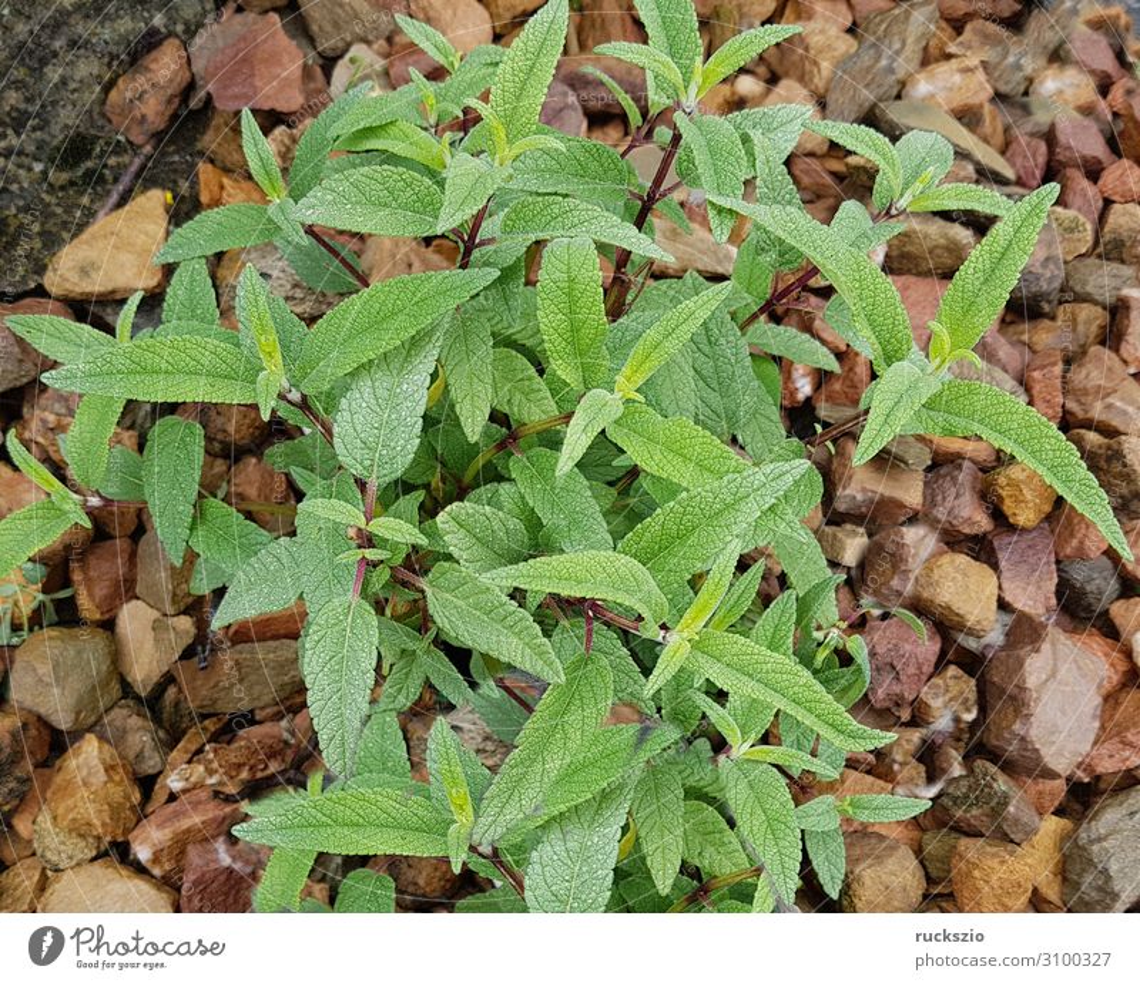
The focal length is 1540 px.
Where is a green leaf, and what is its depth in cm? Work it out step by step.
Position in the image: (1022, 445)
Edges: (939, 391), (1130, 550)
Size in the image = √((1130 - 939)² + (550 - 391)²) = 249 px
Real size ≈ 6.7 cm
Depth = focal length × real size / size in the image = 1540 × 6.7 / 249 = 41.4 cm
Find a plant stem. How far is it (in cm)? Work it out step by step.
Position in the image: (639, 224)
Edges: (607, 315), (679, 127)
Size in the image = √((679 - 607)² + (315 - 127)²) = 201 px
Real size ≈ 6.5 cm
Depth = focal length × real size / size in the image = 1540 × 6.5 / 201 = 49.8 cm
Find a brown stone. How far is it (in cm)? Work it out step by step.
Position in the image: (1042, 700)
Edges: (1040, 621), (1043, 775)
Size in the image = √((1043 - 1040)² + (775 - 621)²) = 154 px
Real size ≈ 5.5 cm
Depth = focal length × real size / size in the image = 1540 × 5.5 / 154 = 55.0 cm
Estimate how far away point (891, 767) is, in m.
0.551
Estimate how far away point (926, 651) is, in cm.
55.2
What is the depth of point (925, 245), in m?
0.586
